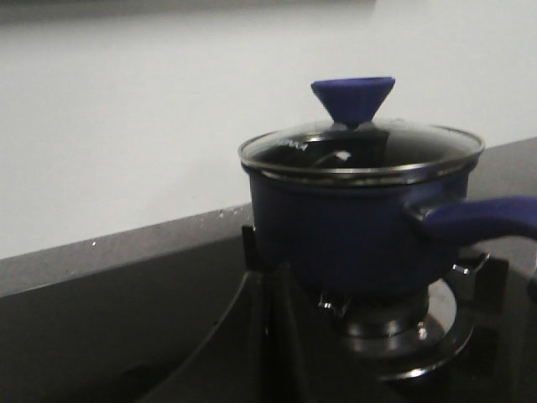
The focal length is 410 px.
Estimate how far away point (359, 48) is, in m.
0.573
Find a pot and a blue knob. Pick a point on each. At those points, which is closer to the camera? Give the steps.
Pot: pixel (361, 207), depth ≈ 24.2 cm
Blue knob: pixel (351, 100), depth ≈ 27.5 cm
Compare the depths: 24.2 < 27.5
Closer: pot
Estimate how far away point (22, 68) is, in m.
0.432
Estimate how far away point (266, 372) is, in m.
0.077
